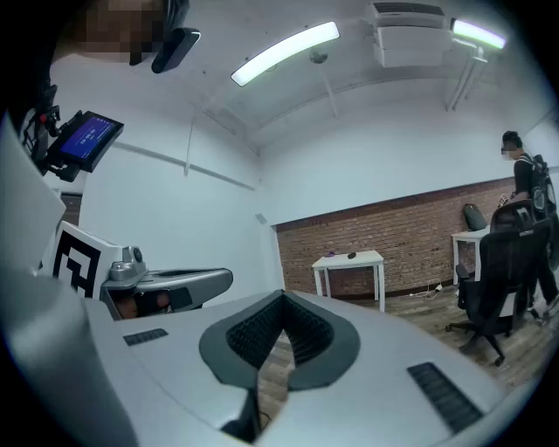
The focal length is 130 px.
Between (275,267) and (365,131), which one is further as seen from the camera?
(275,267)

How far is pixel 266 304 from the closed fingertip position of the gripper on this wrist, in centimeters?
2.1

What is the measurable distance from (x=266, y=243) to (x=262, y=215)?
496mm

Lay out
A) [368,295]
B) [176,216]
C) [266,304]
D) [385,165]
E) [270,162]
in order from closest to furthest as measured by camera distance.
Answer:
[266,304] < [176,216] < [385,165] < [368,295] < [270,162]

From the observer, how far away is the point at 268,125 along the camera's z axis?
6.194 feet

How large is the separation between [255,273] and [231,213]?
38.61 inches

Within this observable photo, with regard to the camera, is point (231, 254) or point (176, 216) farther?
point (231, 254)

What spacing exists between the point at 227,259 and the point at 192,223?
0.629m

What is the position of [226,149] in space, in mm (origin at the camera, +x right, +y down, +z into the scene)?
(-894, -1220, 1855)

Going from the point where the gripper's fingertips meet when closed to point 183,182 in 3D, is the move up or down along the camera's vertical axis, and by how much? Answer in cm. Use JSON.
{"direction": "up", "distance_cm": 55.4}

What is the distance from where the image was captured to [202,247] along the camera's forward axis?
53.35 inches

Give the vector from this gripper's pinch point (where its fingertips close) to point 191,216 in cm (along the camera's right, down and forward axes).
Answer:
(-101.8, -16.2, 121.5)

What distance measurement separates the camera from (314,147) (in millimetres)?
1809

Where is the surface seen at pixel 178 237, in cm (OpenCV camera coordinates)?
(-106.1, 12.5, 114.5)

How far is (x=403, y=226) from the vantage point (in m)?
1.413

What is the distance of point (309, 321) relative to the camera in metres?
0.073

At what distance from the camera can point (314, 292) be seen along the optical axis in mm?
2061

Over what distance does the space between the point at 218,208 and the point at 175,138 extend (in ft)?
3.510

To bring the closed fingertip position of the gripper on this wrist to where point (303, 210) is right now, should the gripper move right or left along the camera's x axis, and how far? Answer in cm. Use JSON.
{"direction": "right", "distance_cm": 32.3}

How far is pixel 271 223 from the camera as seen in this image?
2.232 metres

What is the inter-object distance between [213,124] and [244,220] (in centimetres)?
164.1

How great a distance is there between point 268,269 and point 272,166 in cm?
179.5

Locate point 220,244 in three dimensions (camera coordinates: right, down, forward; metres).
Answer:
(-0.785, 0.244, 1.576)

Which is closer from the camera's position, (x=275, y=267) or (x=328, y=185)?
(x=328, y=185)

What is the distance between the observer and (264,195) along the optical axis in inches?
89.83

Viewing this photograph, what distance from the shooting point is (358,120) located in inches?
57.54

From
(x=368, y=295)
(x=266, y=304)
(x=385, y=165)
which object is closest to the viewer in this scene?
(x=266, y=304)
